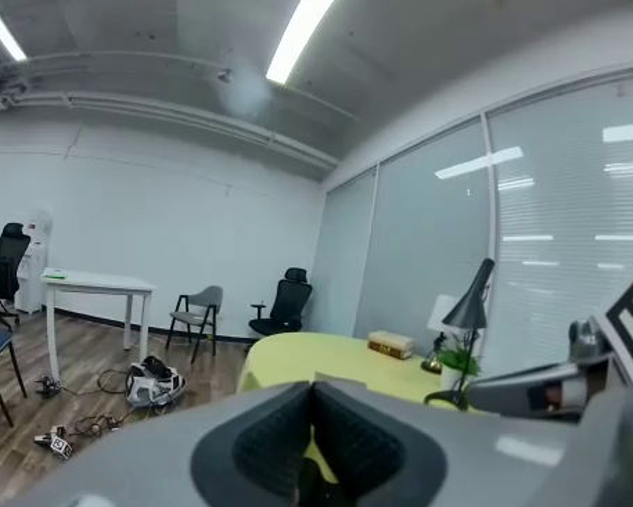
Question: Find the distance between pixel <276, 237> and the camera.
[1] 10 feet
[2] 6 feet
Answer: 1

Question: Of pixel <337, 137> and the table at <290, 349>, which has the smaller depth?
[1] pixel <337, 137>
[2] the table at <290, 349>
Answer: 2

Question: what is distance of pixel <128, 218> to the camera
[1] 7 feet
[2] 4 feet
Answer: 1

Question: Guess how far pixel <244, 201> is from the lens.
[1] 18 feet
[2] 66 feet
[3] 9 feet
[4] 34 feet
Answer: 3

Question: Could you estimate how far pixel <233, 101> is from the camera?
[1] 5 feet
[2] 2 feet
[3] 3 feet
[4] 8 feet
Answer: 4

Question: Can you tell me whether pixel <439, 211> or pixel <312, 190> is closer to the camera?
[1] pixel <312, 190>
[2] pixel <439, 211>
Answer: 2

